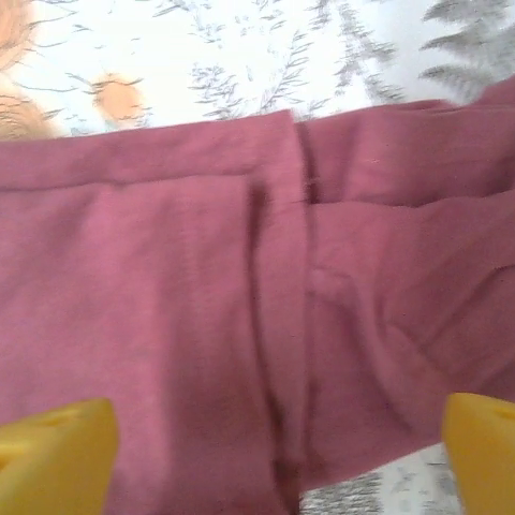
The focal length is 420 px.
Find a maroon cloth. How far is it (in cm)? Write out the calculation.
Pixel: (278, 289)
Endpoints: (253, 119), (308, 486)
Span in the image = sqrt((308 - 253)**2 + (486 - 119)**2) = 371 px
True span ~ 14.8 cm
Depth = focal length * true span / span in the image = 420 * 14.8 / 371 = 16.8 cm
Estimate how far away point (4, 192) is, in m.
0.130
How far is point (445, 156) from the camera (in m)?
0.182
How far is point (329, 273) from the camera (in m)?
0.167
